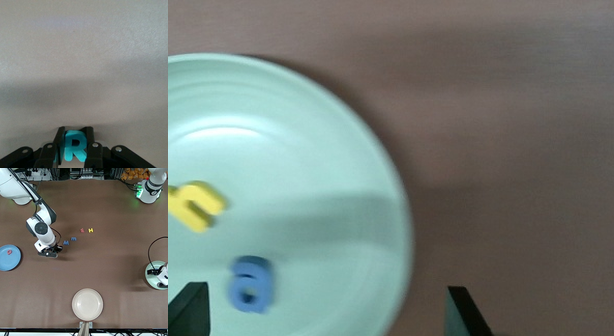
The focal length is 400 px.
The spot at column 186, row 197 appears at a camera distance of 21.1cm.
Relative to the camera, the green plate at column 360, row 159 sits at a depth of 21.0cm.
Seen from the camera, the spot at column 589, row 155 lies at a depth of 23.4cm.
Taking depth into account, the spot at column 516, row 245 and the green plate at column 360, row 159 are 10.8cm apart.
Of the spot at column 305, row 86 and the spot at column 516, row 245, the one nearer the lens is the spot at column 305, row 86.
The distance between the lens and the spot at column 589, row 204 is 24.2cm.
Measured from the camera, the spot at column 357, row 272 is 23.2cm away.
